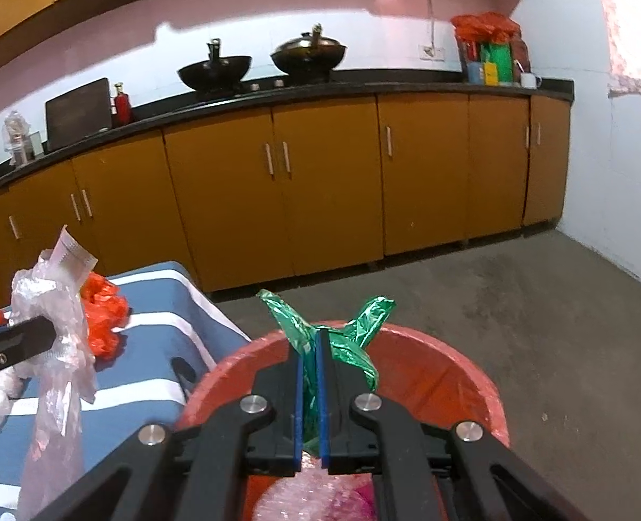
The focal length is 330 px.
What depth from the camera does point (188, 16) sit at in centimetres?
118.0

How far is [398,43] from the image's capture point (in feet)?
4.743

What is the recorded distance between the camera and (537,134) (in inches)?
47.79

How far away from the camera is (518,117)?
46.01 inches

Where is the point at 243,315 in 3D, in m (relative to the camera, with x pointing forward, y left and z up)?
(1.196, 0.290, -0.208)

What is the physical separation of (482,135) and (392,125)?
1.388 feet

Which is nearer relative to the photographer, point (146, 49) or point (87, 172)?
point (87, 172)

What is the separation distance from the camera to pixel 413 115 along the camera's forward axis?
1098 millimetres

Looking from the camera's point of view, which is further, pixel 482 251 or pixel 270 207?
pixel 482 251

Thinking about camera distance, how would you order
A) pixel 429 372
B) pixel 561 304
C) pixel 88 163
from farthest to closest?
pixel 561 304
pixel 88 163
pixel 429 372

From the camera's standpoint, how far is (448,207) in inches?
51.28

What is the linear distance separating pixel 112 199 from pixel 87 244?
22.6 cm

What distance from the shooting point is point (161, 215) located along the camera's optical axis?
3.503 feet

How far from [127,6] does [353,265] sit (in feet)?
5.787

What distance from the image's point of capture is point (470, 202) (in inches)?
51.62

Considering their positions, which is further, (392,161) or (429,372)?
(392,161)

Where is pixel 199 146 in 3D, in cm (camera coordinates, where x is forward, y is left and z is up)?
(99.7, 40.3, 38.4)

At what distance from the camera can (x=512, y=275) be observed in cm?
121.9

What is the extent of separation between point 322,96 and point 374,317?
1.031m

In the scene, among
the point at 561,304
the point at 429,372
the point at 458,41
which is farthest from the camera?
the point at 458,41

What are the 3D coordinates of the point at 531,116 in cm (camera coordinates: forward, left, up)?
(117.0, -97.5, 65.9)

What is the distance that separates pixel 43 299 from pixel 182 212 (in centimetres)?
104.2

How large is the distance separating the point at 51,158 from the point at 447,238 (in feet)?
5.419
